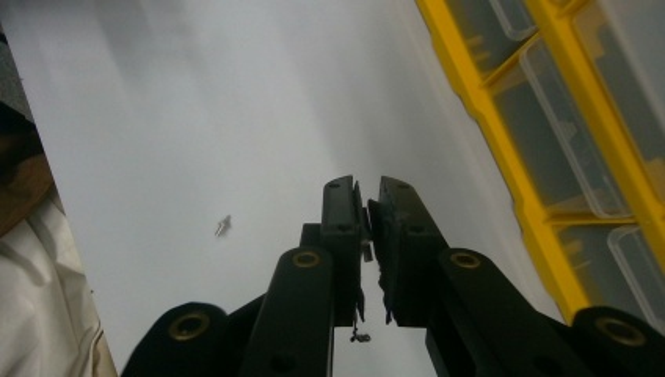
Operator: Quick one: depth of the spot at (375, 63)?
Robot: ~31.1 centimeters
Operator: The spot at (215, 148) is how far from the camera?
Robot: ~30.0 centimeters
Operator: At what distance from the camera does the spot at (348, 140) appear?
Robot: ~30.2 centimeters
